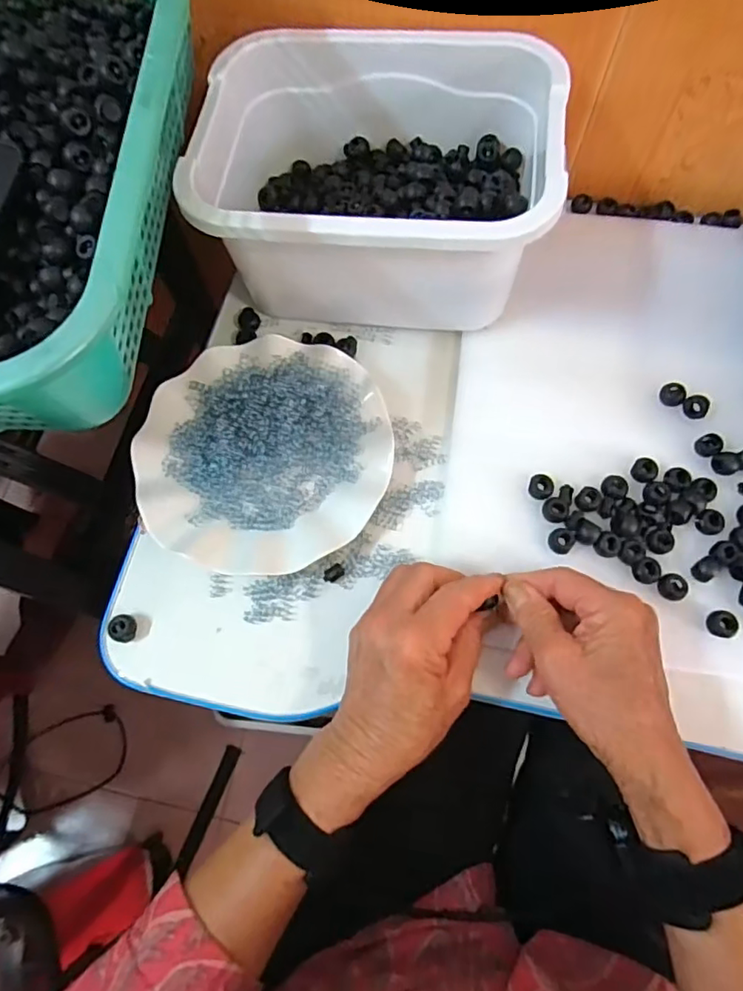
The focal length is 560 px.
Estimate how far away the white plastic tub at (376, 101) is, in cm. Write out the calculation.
Endpoints: (172, 181), (567, 181)
Physical span ≈ 30.1 cm
Apparent span = 567 − 172 = 395 px
Distance from the camera = focal length × physical span ÷ apparent span = 560 × 30.1 ÷ 395 = 42.7 cm
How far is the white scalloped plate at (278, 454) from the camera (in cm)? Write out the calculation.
Endpoints: (131, 451), (395, 451)
Physical span ≈ 19.5 cm
Apparent span = 395 − 131 = 264 px
Distance from the camera = focal length × physical span ÷ apparent span = 560 × 19.5 ÷ 264 = 41.4 cm
